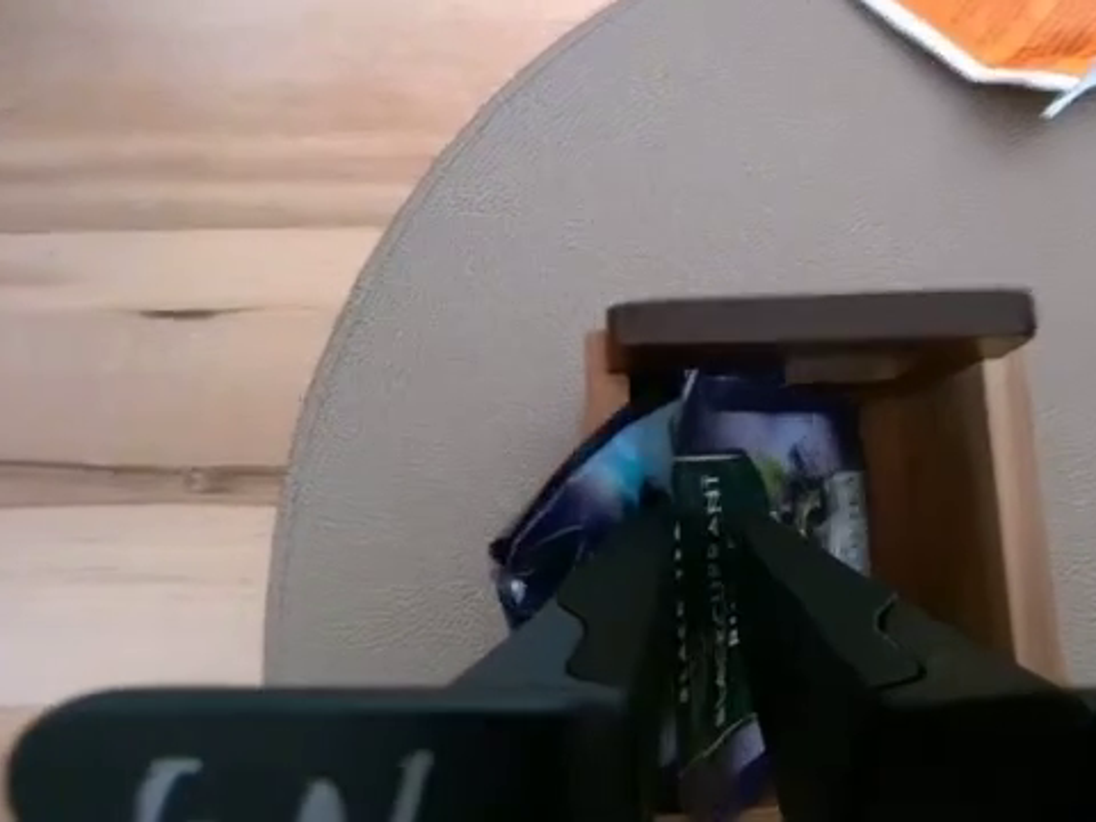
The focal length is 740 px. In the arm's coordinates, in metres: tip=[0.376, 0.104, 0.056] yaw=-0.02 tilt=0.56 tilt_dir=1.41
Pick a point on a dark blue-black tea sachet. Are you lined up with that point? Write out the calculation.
Dark blue-black tea sachet: at (704, 537)
Where the gripper would land: (704, 546)
Offset right in the image ≈ -0.001 m
Offset up in the image ≈ 0.001 m
Image right, in the arm's axes = (cos(yaw), sin(yaw)) = (cos(-0.02), sin(-0.02)) = (1.000, -0.020)
Image up, in the arm's axes = (-sin(yaw), cos(yaw)) = (0.020, 1.000)
Move = offset right * image right + offset up * image up = -0.001 * (1.000, -0.020) + 0.001 * (0.020, 1.000) = (-0.001, 0.001) m
Goal = tip + move = (0.376, 0.104) + (-0.001, 0.001) = (0.375, 0.105) m
Length of the move = sqrt((-0.001)^2 + 0.001^2) = 0.001 m
Lined up (within 0.02 m)? 0.001 < 0.02, so yes
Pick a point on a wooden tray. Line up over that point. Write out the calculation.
Wooden tray: at (818, 325)
Where the gripper would land: (704, 546)
Offset right in the image ≈ 0.014 m
Offset up in the image ≈ 0.030 m
Image right, in the arm's axes = (cos(yaw), sin(yaw)) = (cos(-0.02), sin(-0.02)) = (1.000, -0.020)
Image up, in the arm's axes = (-sin(yaw), cos(yaw)) = (0.020, 1.000)
Move = offset right * image right + offset up * image up = 0.014 * (1.000, -0.020) + 0.030 * (0.020, 1.000) = (0.015, 0.030) m
Goal = tip + move = (0.376, 0.104) + (0.015, 0.030) = (0.391, 0.134) m
Length of the move = sqrt(0.015^2 + 0.030^2) = 0.034 m
Lined up already (within 0.02 m)? 0.034 >= 0.02, so no
